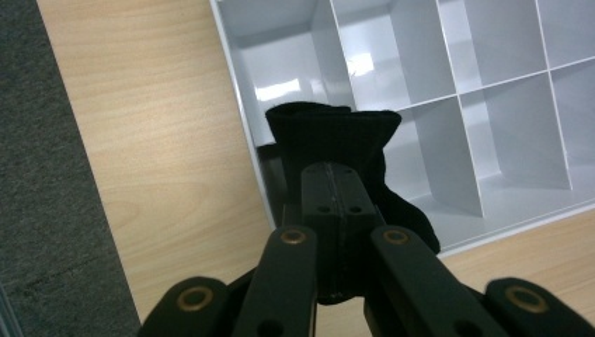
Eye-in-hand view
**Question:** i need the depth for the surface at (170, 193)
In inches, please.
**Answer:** 8.4 in

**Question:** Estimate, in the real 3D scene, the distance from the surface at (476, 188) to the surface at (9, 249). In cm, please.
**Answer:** 106.4 cm

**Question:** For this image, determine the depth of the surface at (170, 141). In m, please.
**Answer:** 0.210 m

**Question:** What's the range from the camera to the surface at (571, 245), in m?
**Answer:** 0.259 m

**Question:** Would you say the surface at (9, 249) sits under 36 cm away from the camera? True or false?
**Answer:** false

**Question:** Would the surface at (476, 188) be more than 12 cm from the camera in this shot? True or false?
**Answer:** true

